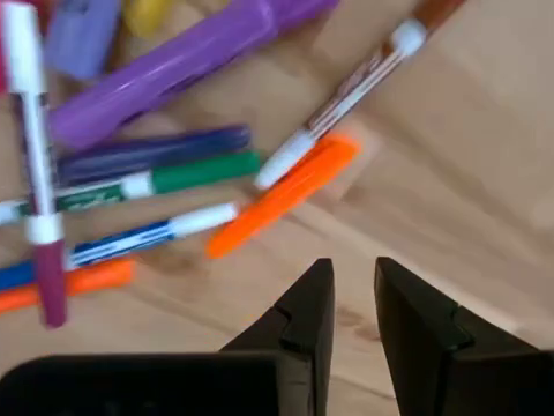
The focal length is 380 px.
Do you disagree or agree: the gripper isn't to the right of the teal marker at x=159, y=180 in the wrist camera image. Disagree
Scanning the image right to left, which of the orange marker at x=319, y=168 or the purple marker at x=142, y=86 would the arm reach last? The purple marker
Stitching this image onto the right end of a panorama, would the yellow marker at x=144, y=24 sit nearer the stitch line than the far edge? Yes
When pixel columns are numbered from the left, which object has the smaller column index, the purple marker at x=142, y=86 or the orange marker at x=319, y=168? The purple marker
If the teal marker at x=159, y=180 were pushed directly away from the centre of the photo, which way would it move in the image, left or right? Left
